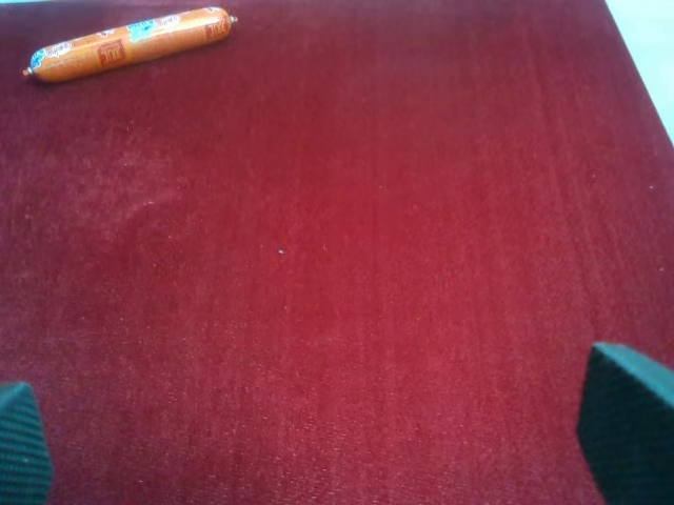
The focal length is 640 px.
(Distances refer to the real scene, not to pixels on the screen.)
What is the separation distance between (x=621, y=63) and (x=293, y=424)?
0.432m

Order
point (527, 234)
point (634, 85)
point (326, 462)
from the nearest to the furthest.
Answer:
point (326, 462)
point (527, 234)
point (634, 85)

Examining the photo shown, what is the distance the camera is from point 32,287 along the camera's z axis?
426 mm

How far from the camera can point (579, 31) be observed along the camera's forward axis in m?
0.600

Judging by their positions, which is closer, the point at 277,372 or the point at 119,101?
the point at 277,372

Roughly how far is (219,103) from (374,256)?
19.5cm

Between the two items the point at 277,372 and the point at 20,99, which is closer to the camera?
the point at 277,372

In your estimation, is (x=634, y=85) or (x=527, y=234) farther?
(x=634, y=85)

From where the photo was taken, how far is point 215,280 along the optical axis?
0.433m

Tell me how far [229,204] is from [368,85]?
0.557 ft

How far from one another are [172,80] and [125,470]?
329 mm

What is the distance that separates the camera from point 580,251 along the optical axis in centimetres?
45.4

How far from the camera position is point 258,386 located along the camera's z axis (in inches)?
15.34

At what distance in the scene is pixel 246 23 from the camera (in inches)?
23.37

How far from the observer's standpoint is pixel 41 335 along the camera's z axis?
0.406 m

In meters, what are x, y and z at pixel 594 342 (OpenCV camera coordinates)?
(0.159, 0.048, 0.412)

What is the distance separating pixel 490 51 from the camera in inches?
22.83

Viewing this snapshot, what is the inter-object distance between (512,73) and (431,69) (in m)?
0.070

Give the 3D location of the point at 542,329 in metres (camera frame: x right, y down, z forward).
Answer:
(0.128, 0.041, 0.417)

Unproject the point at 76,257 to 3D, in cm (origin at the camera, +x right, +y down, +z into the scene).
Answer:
(-18.1, -0.6, 44.1)

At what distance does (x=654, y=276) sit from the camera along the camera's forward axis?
44.3 cm

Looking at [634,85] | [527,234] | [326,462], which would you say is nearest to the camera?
[326,462]

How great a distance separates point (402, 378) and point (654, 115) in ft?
1.064
